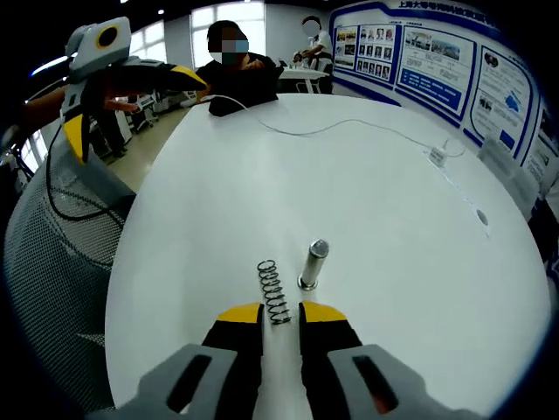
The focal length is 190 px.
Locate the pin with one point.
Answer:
[314,265]

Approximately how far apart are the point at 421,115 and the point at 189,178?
3.599ft

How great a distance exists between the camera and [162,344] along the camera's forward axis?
0.328 ft

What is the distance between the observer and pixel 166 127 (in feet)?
8.31

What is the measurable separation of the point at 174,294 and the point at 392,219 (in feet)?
0.80

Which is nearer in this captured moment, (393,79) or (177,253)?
(177,253)

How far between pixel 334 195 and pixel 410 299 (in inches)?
5.71

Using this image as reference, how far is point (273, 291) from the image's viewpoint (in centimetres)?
13.7

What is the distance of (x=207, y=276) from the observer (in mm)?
146

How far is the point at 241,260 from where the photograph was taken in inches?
6.23

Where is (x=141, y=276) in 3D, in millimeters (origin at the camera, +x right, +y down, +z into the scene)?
(-143, 61, 138)

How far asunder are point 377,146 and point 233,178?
11.04 inches

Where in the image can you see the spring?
(272, 293)

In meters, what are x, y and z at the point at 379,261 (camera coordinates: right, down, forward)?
(0.093, 0.043, 0.156)

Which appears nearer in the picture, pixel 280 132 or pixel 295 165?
pixel 295 165

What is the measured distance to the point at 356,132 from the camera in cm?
35.2

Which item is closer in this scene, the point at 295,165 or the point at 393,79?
the point at 295,165

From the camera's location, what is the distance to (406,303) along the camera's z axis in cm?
12.6

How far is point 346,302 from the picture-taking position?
0.13 metres
